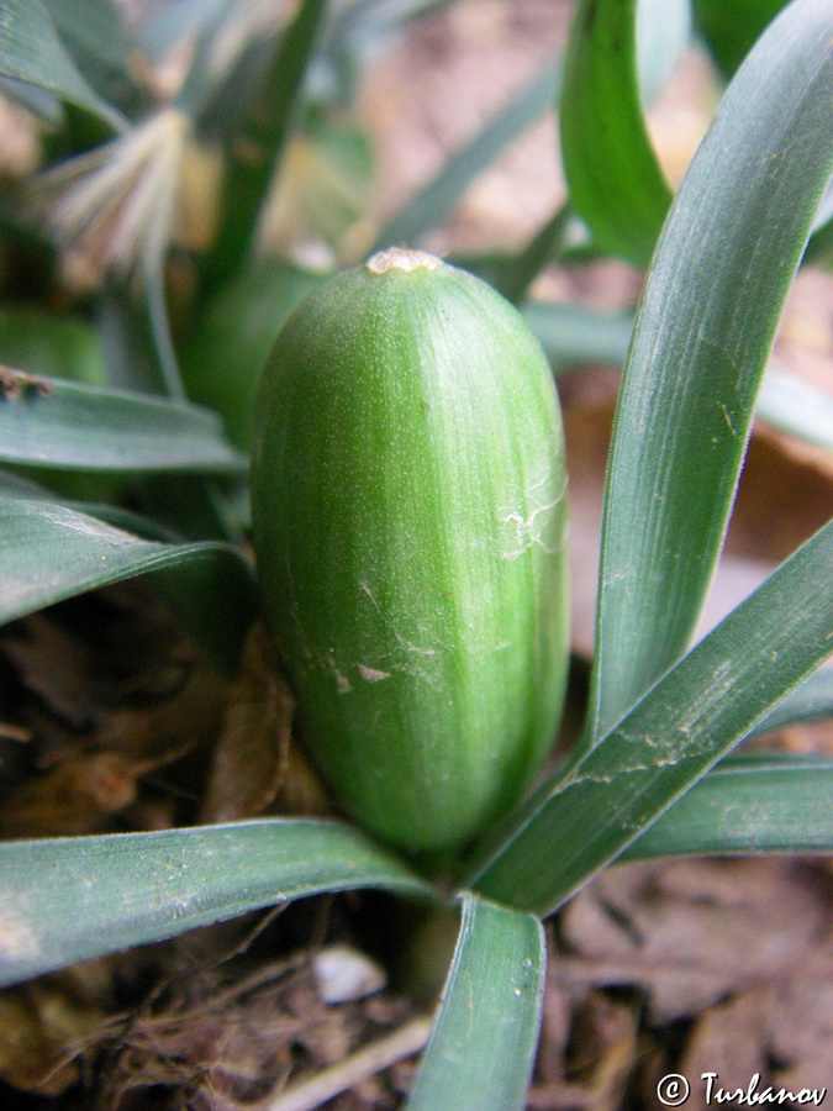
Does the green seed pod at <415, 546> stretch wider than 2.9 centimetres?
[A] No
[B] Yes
[A]
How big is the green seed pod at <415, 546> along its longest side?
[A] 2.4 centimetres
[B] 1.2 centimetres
[A]
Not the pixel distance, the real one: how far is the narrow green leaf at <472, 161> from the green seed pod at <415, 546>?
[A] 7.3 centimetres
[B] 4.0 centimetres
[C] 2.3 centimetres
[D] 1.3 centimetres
[B]
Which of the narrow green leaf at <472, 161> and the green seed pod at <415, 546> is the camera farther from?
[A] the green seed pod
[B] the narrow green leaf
[B]
